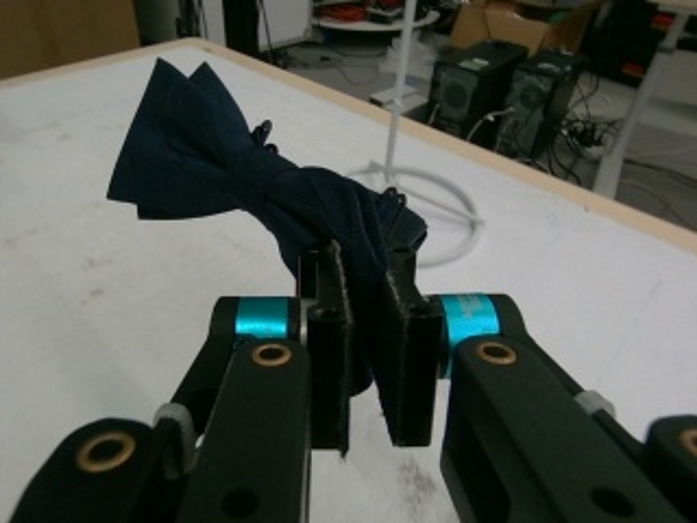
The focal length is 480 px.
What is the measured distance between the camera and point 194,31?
2050 mm

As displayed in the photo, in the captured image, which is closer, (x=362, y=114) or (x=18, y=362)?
(x=18, y=362)

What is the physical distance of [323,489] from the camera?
219 mm

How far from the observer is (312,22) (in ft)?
9.391

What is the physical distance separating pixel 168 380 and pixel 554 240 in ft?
0.977

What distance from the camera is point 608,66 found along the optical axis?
248.6 centimetres

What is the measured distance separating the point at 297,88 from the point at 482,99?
3.918 ft

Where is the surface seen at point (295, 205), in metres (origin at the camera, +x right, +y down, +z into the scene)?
(-0.014, -0.014, 0.122)

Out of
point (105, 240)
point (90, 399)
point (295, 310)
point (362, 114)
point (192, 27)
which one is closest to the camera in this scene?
point (295, 310)

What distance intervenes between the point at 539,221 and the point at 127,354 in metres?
0.323

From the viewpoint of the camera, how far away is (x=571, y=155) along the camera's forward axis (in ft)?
6.223

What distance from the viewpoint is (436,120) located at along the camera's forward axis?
1694mm

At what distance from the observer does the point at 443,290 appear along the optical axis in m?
0.327

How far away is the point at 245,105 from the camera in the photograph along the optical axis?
53.9cm

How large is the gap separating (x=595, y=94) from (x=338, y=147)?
7.766ft

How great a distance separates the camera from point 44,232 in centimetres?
34.2

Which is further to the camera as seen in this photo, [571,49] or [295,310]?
[571,49]

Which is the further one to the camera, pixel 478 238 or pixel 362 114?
pixel 362 114

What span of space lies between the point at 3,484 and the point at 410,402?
0.726 feet

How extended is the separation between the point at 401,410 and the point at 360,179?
35.5cm

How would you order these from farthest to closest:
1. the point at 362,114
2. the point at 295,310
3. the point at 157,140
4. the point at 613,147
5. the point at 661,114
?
the point at 661,114 → the point at 613,147 → the point at 362,114 → the point at 157,140 → the point at 295,310

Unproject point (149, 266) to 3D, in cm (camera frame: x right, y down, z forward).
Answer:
(-14.1, 0.4, 32.2)

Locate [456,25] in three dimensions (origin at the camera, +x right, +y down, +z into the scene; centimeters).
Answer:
(57.5, -127.5, 260.1)
